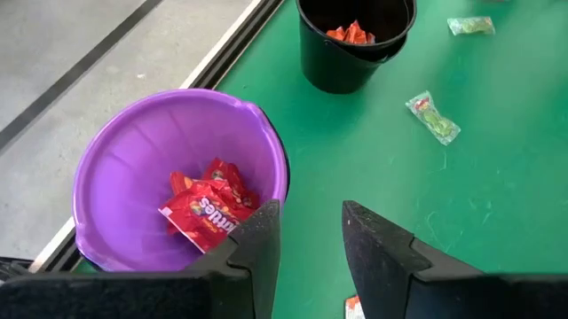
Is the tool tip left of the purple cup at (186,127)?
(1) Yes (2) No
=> 2
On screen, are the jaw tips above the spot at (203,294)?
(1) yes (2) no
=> 1
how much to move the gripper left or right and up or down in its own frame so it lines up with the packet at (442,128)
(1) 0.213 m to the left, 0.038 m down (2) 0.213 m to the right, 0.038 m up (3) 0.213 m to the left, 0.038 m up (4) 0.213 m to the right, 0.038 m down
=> 4
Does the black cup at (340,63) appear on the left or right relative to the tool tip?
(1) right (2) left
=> 1
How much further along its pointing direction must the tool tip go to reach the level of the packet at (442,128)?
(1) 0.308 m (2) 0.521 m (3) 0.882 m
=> 1
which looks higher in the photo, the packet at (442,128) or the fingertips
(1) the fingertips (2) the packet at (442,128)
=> 2
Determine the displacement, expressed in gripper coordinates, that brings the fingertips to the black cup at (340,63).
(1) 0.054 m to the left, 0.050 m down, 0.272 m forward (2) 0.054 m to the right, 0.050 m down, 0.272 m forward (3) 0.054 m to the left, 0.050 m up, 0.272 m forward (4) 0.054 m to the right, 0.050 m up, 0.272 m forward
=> 4
